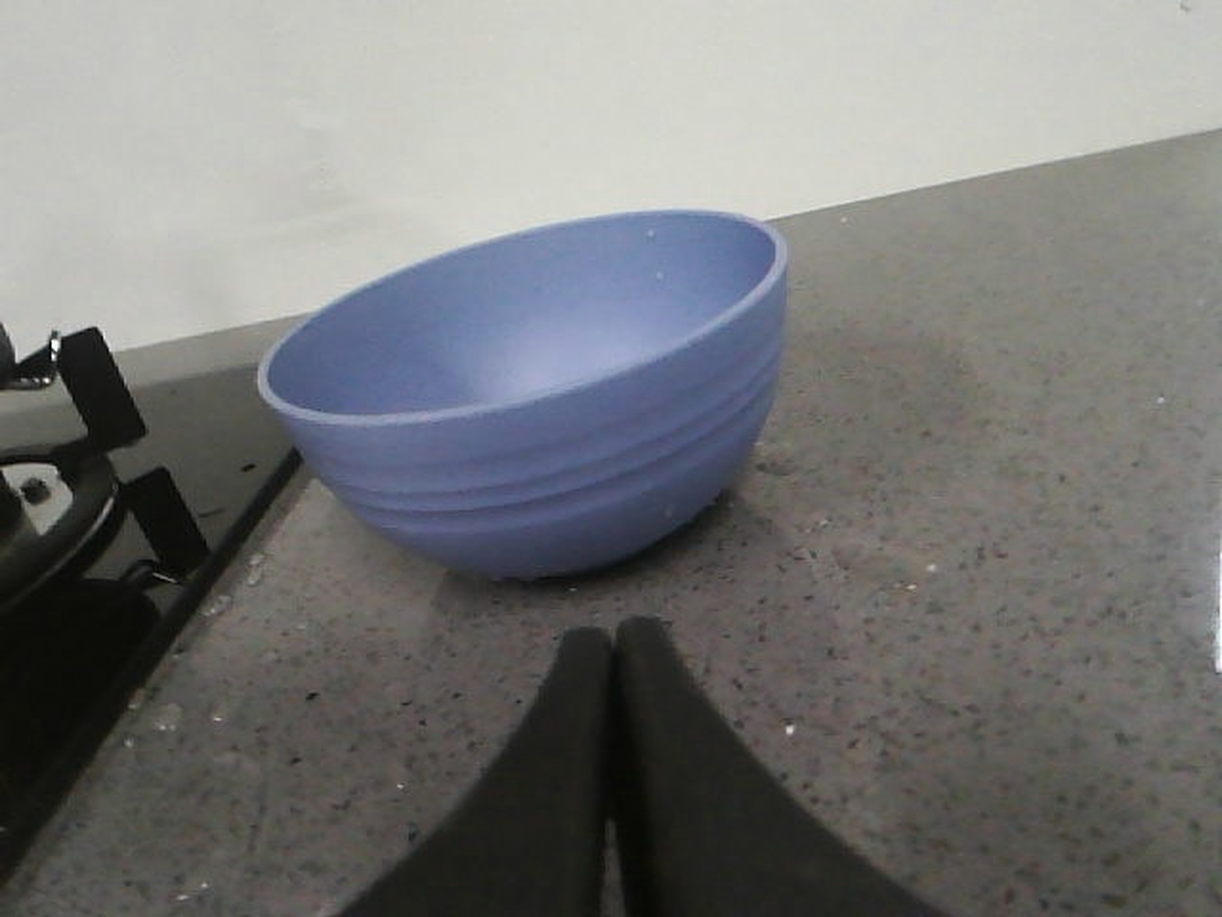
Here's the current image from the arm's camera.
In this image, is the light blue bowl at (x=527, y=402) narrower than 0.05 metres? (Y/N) N.
